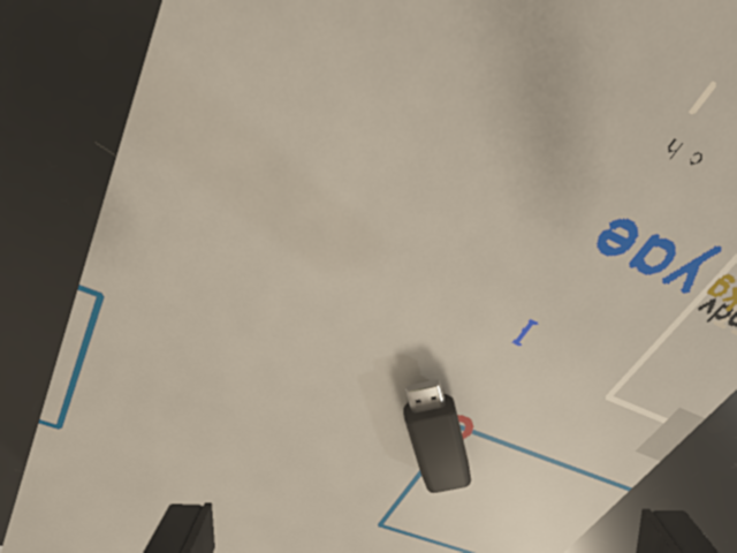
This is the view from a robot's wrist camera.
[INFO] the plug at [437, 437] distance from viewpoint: 14 centimetres
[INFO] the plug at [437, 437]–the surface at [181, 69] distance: 10 centimetres
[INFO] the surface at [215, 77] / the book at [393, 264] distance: 5 centimetres
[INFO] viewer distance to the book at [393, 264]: 12 centimetres
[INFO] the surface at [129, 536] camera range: 16 centimetres
